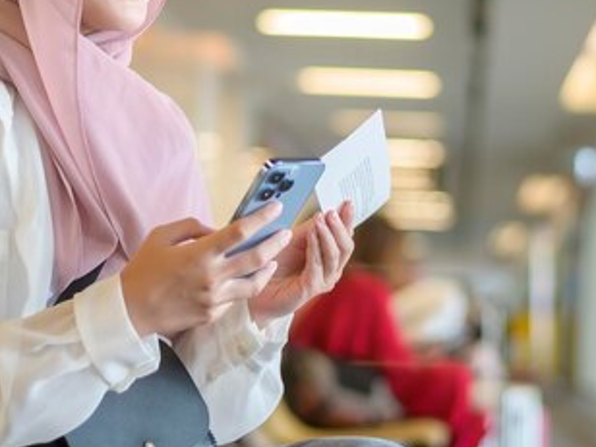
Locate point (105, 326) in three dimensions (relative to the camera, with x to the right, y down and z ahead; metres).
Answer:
(-0.16, 0.09, 1.35)

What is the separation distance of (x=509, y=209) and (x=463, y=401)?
20320mm

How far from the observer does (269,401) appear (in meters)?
1.72

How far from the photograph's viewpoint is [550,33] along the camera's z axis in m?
11.2

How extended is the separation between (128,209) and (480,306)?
614 centimetres

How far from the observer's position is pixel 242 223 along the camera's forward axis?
1.34m

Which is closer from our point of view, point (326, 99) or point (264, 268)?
point (264, 268)

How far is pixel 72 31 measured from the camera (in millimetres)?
1558

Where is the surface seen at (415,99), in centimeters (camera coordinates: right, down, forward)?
(114, -121, 1516)

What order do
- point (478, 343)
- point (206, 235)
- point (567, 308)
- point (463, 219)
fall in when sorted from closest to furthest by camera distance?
point (206, 235) → point (478, 343) → point (567, 308) → point (463, 219)

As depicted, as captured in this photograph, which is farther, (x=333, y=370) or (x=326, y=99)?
(x=326, y=99)

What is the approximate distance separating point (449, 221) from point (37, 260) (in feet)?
89.2

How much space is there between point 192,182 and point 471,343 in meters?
5.40

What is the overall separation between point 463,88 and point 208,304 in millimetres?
13368

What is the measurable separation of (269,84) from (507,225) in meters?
15.3

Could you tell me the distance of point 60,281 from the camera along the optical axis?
5.09ft

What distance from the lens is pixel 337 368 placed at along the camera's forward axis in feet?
17.1

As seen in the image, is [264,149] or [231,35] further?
[264,149]

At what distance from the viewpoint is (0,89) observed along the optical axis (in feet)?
4.95

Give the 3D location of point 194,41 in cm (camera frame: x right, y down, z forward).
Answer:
(-82, -145, 1240)

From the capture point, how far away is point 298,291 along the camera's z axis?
1.64 metres

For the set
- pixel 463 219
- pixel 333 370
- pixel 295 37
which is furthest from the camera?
pixel 463 219

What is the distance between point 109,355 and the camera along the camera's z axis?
135 cm
